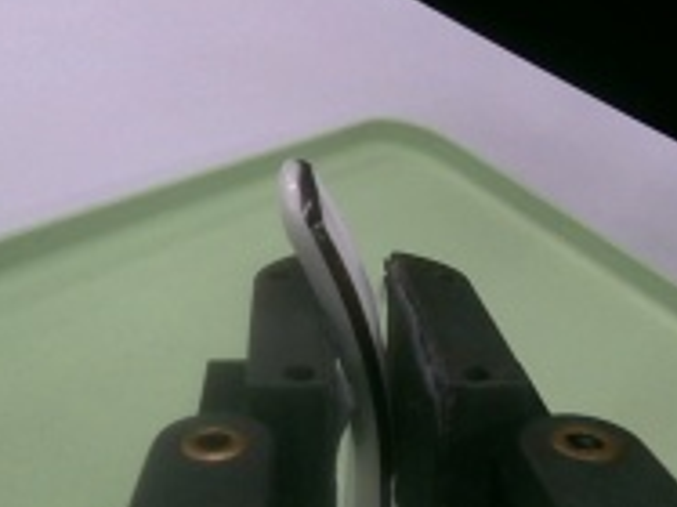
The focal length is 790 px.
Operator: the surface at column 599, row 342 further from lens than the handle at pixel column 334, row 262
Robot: Yes
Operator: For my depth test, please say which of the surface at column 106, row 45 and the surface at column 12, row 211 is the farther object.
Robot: surface at column 106, row 45
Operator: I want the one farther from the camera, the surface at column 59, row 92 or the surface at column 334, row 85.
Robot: surface at column 334, row 85
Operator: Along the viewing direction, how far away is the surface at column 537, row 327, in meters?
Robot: 0.305
